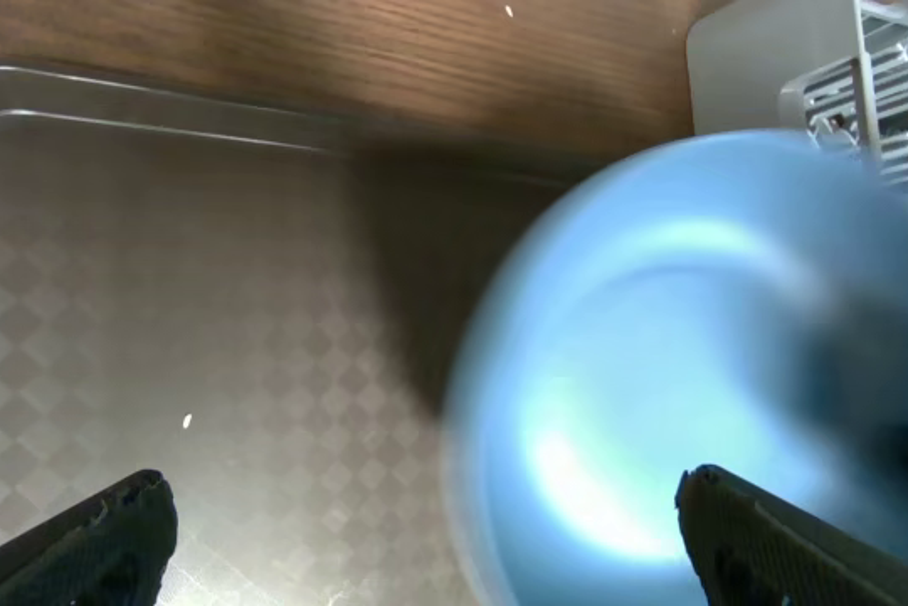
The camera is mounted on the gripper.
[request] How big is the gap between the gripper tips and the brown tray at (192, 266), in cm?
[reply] Approximately 17.8 cm.
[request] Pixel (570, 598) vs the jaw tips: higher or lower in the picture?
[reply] Lower.
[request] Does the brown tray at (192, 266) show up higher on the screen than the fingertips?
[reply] Yes.
